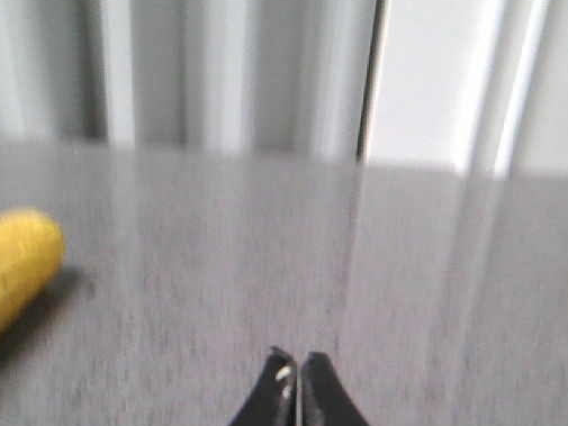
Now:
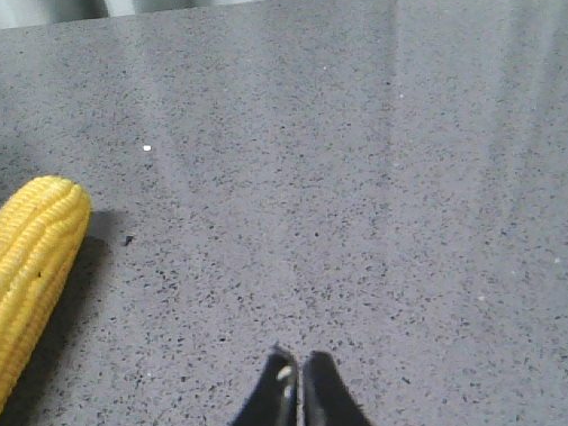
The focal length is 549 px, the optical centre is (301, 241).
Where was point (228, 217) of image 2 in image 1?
[192, 287]
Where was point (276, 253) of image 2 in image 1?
[233, 318]
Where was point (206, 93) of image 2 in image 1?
[187, 202]
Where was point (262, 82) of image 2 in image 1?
[239, 202]
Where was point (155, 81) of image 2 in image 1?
[142, 188]
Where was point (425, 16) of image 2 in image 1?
[385, 182]
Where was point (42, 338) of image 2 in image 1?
out of view
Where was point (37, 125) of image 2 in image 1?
[22, 201]
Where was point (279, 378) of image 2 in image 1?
on the gripper
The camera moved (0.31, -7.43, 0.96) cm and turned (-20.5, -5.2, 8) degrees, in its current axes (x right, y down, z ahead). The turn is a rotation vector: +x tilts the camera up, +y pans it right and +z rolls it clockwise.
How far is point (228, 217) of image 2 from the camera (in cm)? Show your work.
In image 1: (192, 287)
Lens distortion: small
Without the rotation = (192, 287) rotated by (20.5, 5.2, -8) degrees = (234, 100)
Shift in y = 100 - 217 = -117 px
Pixels from centre = 100 - 241 = -141 px
Depth = (focal length * move down - pixels from centre * move ahead) / shift = (549 * (-7.43) - (-141) * 0.96) / (-117) = (-4079.07 - (-135.36)) / (-117) = -3943.71 / (-117) = 33.7 cm
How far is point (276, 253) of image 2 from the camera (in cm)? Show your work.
In image 1: (233, 318)
Lens distortion: small
Without the rotation = (233, 318) rotated by (20.5, 5.2, -8) degrees = (281, 125)
Shift in y = 125 - 253 = -128 px
Pixels from centre = 125 - 241 = -116 px
Depth = (focal length * move down - pixels from centre * move ahead) / shift = (549 * (-7.43) - (-116) * 0.96) / (-128) = (-4079.07 - (-111.36)) / (-128) = -3967.71 / (-128) = 31.0 cm
